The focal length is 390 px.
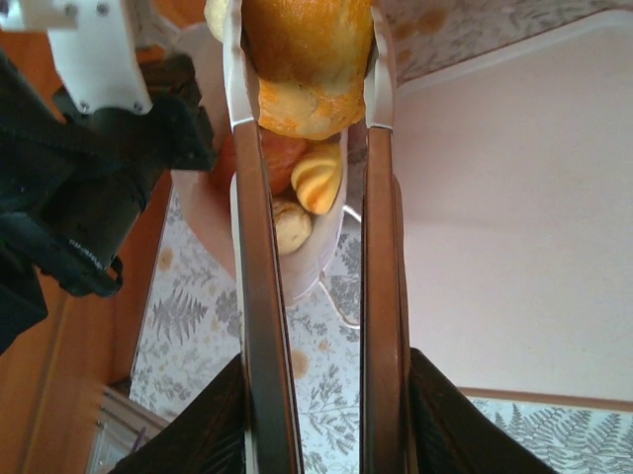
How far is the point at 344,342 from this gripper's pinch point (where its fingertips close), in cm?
40.9

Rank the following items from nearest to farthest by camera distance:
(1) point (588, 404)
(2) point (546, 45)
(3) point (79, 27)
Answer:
(3) point (79, 27) < (1) point (588, 404) < (2) point (546, 45)

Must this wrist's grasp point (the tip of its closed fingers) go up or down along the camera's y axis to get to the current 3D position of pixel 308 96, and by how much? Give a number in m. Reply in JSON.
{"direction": "up", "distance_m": 0.087}

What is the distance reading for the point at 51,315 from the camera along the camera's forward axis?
676 mm

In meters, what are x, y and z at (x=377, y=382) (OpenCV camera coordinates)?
(0.012, 0.028, 0.077)

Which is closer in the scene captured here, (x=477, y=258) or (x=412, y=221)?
(x=477, y=258)

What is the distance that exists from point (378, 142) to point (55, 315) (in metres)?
0.771

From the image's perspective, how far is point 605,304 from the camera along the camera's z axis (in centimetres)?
34.5

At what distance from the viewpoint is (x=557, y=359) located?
0.358 m

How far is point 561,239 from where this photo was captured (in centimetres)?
37.4

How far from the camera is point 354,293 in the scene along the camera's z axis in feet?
1.630

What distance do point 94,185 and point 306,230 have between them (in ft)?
0.807

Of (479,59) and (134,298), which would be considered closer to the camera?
(479,59)

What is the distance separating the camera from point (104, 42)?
0.740 feet

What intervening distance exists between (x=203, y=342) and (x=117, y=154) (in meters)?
0.471

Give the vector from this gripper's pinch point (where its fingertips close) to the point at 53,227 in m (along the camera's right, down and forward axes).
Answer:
(-0.140, -0.039, 0.103)

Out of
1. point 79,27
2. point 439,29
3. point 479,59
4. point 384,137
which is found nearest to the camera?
point 384,137

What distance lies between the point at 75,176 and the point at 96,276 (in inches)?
2.35

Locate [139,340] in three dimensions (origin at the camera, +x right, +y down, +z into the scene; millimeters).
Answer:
(-347, 194, 747)

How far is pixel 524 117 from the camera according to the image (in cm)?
41.5

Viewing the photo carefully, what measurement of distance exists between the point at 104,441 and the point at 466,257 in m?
0.760

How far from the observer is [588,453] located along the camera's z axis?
0.335 meters

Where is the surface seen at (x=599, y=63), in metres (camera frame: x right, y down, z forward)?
(0.283, -0.178, 0.383)

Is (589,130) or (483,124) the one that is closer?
(589,130)

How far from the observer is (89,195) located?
0.217 m

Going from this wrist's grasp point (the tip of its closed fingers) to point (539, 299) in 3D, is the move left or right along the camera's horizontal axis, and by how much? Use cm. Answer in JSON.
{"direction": "right", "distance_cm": 21.5}

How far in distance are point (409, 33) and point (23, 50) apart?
0.613 meters
